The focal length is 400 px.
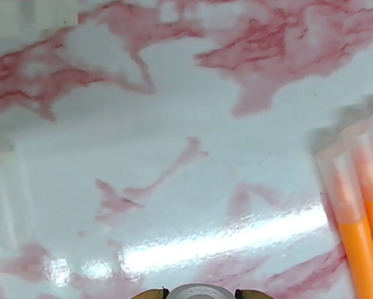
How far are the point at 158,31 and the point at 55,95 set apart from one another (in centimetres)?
4.5

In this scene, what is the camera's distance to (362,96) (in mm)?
168

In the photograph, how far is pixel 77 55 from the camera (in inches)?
5.52

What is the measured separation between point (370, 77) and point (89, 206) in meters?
0.134

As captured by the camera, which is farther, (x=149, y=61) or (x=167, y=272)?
(x=167, y=272)

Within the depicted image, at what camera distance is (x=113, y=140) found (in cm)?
15.1

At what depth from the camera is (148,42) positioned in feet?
0.473

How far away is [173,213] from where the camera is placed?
0.164m

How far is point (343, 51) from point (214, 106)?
0.206 feet

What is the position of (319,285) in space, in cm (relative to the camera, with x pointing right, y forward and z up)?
(6.8, 19.2, -7.2)

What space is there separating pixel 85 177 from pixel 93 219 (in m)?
0.018

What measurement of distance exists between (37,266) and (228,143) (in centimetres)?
9.7

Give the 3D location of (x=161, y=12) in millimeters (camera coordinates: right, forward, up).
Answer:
(-10, 142, 50)

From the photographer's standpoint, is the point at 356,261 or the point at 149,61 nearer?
the point at 149,61

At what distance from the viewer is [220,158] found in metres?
0.162

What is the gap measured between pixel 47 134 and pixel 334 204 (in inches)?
5.03

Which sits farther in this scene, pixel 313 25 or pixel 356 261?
pixel 356 261

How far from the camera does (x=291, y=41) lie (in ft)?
0.508

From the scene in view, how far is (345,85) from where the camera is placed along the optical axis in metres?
0.165

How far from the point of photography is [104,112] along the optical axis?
148mm

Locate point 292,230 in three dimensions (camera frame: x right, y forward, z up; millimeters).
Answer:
(49, 179, -38)
